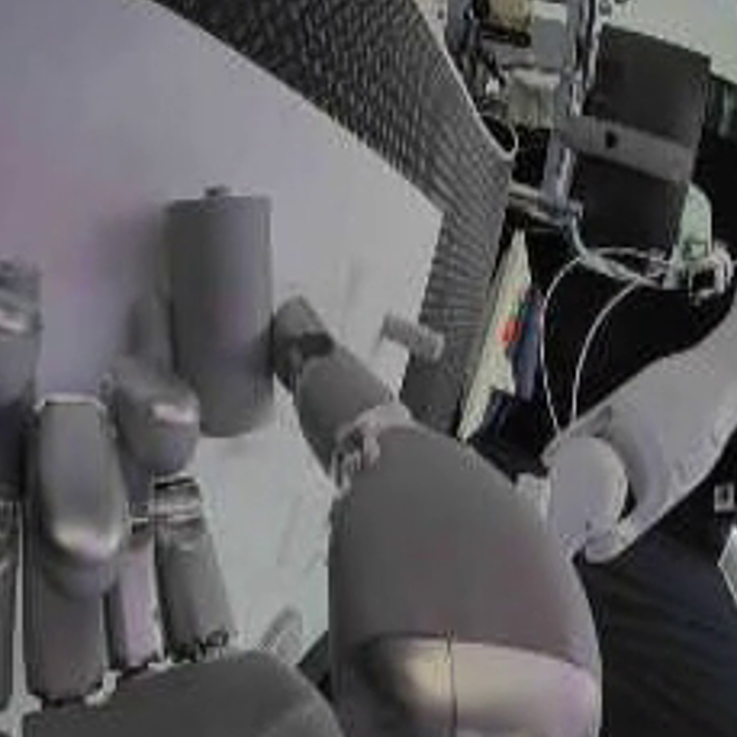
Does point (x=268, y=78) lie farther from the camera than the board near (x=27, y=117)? Yes
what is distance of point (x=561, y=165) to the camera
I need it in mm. About 1102 millimeters
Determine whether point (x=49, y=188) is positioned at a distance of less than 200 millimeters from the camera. Yes
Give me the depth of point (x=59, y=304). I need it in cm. About 9.9 centimeters
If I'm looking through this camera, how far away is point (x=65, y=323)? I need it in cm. About 10.3 centimeters
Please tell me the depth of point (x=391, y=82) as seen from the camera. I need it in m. About 0.253 meters
